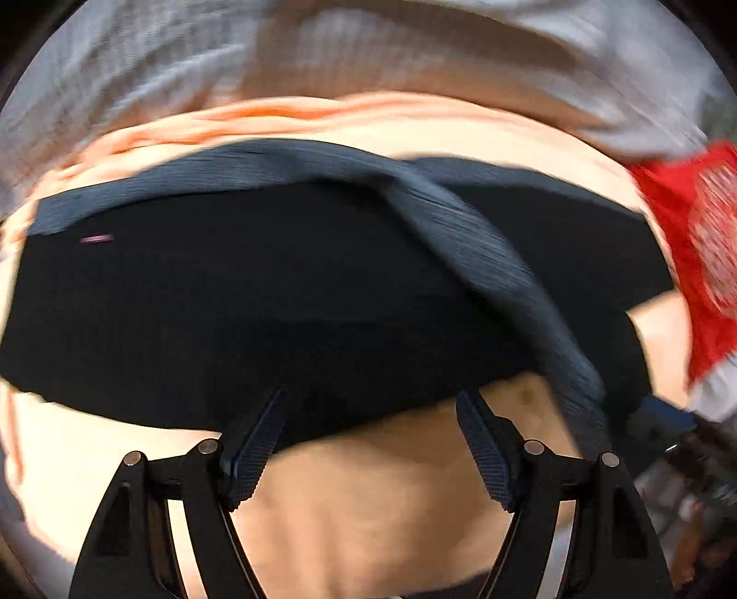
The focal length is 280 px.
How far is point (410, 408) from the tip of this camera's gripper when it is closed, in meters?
0.06

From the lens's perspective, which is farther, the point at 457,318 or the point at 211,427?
the point at 457,318

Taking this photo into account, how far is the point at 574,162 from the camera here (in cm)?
25.9

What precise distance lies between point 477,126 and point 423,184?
15.6 centimetres

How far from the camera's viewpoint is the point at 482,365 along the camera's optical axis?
0.19 metres

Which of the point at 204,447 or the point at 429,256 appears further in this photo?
the point at 429,256

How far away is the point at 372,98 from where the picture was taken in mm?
225

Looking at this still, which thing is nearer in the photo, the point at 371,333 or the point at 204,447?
the point at 204,447

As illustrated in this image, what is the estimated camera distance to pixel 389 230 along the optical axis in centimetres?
19.8

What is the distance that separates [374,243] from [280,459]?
158mm

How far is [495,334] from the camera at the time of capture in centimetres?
19.1

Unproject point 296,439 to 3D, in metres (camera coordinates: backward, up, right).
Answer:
(-0.164, -0.078, -0.048)

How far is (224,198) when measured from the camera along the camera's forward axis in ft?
0.61

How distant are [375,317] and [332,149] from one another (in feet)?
0.41

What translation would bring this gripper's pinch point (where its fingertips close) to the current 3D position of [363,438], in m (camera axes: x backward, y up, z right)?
(-0.038, -0.043, -0.006)

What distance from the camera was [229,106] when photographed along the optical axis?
18.8cm

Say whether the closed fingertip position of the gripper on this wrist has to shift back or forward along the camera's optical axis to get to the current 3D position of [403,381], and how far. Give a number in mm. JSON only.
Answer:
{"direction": "forward", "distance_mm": 49}

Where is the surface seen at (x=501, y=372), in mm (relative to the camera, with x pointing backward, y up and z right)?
(-186, -40, 90)

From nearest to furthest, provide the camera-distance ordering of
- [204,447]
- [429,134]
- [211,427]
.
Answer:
[204,447] → [211,427] → [429,134]

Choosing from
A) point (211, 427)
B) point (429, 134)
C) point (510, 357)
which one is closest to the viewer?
point (211, 427)

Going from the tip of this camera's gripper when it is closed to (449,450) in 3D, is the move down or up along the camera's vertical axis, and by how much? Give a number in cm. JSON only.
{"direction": "down", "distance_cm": 5.5}

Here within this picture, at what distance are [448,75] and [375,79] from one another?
0.07m

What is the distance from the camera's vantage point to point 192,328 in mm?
163

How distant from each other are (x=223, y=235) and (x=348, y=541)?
23.3cm

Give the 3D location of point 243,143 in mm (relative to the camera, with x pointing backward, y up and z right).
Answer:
(-179, 135, -102)

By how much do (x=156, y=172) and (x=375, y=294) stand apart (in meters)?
0.21

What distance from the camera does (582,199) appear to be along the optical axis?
0.24m
